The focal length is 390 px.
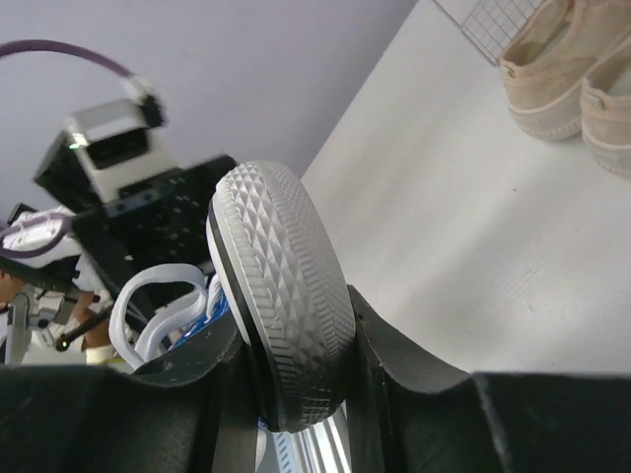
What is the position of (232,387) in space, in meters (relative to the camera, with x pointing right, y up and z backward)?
(-0.013, -0.024, -0.062)

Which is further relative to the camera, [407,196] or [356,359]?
[407,196]

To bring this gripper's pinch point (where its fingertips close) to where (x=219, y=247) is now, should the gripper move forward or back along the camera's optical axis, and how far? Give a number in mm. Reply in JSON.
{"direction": "back", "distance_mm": 49}

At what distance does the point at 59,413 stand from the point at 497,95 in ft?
1.759

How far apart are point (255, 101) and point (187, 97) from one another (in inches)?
5.24

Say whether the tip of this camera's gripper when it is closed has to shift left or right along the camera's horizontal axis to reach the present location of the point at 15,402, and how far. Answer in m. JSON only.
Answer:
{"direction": "left", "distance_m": 0.021}

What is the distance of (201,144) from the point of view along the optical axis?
0.810 m

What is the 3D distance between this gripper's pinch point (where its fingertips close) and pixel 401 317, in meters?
0.346

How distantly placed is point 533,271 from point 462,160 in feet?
0.588

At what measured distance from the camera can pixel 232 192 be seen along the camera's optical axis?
102 millimetres

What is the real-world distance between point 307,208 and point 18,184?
2.892 ft

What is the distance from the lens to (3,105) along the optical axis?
0.678 meters

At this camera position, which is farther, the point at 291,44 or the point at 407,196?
the point at 291,44

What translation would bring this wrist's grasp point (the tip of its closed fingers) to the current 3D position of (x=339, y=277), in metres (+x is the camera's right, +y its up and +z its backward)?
(0.010, 0.010, 0.045)

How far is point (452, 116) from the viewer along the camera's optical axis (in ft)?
1.713

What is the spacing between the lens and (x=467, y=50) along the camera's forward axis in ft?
1.780

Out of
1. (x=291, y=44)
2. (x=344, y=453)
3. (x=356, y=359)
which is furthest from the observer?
(x=291, y=44)

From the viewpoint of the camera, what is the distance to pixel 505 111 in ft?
1.475

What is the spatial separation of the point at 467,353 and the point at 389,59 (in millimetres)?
562

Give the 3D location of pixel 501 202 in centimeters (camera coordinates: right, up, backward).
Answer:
(19.9, 4.0, -41.1)

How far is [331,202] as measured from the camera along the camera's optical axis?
0.705 meters

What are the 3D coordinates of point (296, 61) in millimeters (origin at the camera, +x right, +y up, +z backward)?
(-38, 355, -765)

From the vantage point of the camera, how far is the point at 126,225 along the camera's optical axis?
0.276 metres

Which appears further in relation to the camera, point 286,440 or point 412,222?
point 286,440

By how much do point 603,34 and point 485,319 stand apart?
0.260 metres

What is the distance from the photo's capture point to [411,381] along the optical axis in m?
0.062

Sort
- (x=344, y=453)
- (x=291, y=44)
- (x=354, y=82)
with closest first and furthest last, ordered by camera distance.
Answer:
(x=344, y=453) → (x=291, y=44) → (x=354, y=82)
